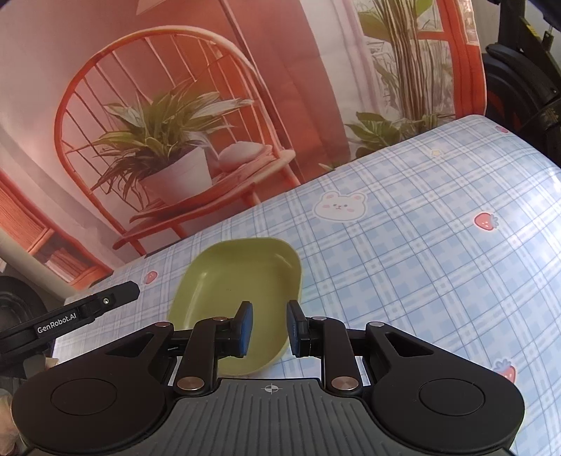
(1) From this vantage point, how far off is the spot at pixel (417, 212) in meters? No need to be exact.
Solution: 0.25
(2) Please compute the straight-line distance between the spot at pixel (110, 223) and the spot at pixel (486, 313). I need it in meters. No need to be exact.
Solution: 0.66
(3) Distance of the spot at pixel (374, 303) from the lens in meters? No need to be exact.
Solution: 0.22
(4) I want to know how far the spot at pixel (173, 343) is from the camera. I need it in meters. No need to be exact.
Solution: 0.08
(5) The spot at pixel (110, 223) is how far from the camera in meters? No need to be exact.
Solution: 0.52
(6) Depth of the spot at pixel (486, 313) from the viewer in meters? No need to be exact.
Solution: 0.16
(7) I wonder if the spot at pixel (123, 201) is further away from the camera than the spot at pixel (123, 371). (Y/N)
Solution: Y.
